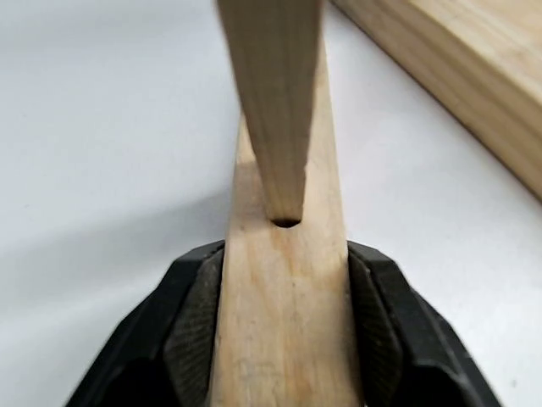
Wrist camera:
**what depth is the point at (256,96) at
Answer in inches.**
~1.7 in

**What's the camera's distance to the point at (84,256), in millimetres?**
~101 mm

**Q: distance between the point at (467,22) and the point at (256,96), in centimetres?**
~14.7 cm

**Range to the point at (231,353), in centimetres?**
~7.0 cm

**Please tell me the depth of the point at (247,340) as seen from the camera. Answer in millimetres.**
~71 mm

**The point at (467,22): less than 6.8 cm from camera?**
No

